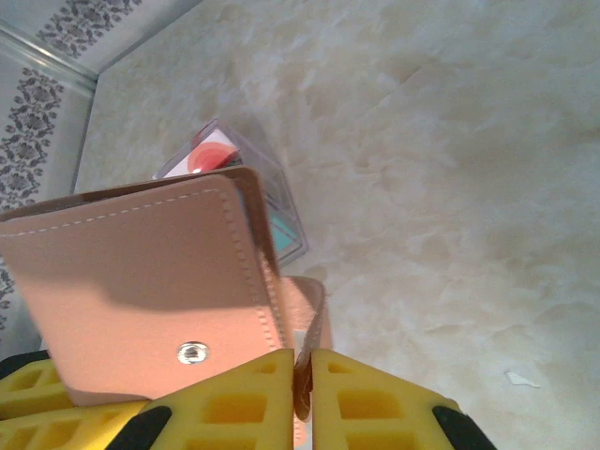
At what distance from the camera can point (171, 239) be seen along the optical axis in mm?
97

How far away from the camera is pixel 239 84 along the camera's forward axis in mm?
438

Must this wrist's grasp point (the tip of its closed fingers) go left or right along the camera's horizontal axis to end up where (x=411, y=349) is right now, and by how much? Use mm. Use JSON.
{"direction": "right", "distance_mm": 75}

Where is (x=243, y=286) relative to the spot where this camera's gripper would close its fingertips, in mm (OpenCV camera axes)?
(-17, -19, 10)

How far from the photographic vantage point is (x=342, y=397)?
2.73 inches

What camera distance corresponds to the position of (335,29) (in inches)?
14.43

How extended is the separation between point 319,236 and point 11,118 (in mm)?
652

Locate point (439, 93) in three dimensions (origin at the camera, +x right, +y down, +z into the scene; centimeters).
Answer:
(10.7, -10.5, 28.4)

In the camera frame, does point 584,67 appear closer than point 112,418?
No

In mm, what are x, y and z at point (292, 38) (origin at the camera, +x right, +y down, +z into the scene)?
(-9, -208, 402)

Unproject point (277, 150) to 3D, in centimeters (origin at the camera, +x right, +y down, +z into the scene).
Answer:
(-2.3, -7.9, 37.3)

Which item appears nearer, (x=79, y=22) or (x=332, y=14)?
(x=332, y=14)

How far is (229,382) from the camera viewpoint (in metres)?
0.07

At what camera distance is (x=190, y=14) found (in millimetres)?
556

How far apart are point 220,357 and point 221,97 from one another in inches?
15.78

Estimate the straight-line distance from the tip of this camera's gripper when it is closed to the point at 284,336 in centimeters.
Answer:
2.1

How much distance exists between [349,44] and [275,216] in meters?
0.18

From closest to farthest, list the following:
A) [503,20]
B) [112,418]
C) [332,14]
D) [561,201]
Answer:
[112,418], [561,201], [503,20], [332,14]

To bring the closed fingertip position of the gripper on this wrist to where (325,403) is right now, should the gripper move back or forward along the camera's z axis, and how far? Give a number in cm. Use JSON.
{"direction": "back", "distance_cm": 2.9}

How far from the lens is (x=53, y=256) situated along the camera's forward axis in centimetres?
9.8

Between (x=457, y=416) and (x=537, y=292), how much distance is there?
0.632 feet

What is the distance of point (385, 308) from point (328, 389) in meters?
0.21

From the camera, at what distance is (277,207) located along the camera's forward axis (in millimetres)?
317

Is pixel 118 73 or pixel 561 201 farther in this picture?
pixel 118 73

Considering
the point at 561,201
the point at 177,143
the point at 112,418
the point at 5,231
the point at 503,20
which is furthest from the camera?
the point at 177,143

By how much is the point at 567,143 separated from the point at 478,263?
0.298ft

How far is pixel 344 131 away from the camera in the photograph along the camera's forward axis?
329 millimetres
